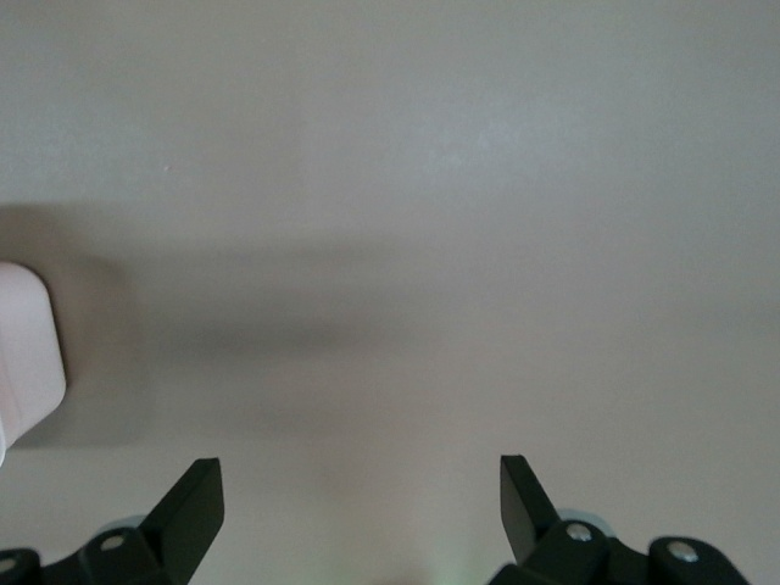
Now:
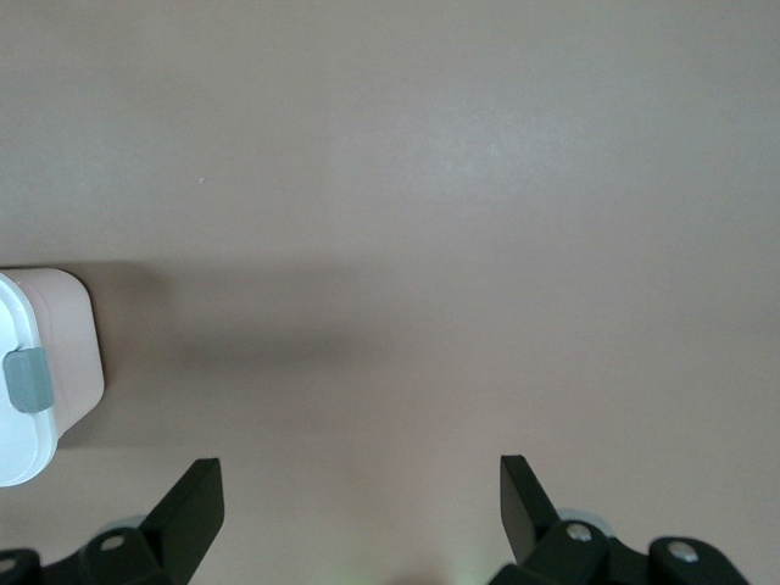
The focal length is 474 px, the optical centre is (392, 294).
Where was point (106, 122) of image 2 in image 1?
[61, 100]
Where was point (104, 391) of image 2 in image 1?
[66, 390]
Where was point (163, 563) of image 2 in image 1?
on the gripper
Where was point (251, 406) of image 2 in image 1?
[223, 406]
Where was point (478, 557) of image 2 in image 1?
[458, 562]
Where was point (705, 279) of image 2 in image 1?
[702, 280]
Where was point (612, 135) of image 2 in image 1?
[609, 125]
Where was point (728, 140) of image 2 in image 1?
[732, 132]
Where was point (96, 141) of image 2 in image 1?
[51, 122]
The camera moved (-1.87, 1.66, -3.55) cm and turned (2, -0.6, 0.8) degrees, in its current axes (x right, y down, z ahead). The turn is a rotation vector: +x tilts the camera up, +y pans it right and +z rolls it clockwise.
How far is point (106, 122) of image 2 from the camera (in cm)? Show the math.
In image 1: (61, 100)
Lens distortion: small
Without the rotation = (61, 100) rotated by (-2, 0.6, -0.8) degrees = (70, 125)
Shift in x = 70 - 106 = -36 px
Pixels from centre = 70 - 392 = -322 px
Depth = (focal length * move right - pixels from centre * move ahead) / shift = (474 * (-1.87) - (-322) * (-3.55)) / (-36) = (-886.38 - 1143.1) / (-36) = -2029.48 / (-36) = 56.4 cm
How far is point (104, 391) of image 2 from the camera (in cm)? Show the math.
In image 1: (66, 390)
Lens distortion: small
Without the rotation = (66, 390) rotated by (-2, 0.6, -0.8) degrees = (72, 411)
Shift in x = 72 - 104 = -32 px
Pixels from centre = 72 - 392 = -320 px
Depth = (focal length * move right - pixels from centre * move ahead) / shift = (474 * (-1.87) - (-320) * (-3.55)) / (-32) = (-886.38 - 1136) / (-32) = -2022.38 / (-32) = 63.2 cm
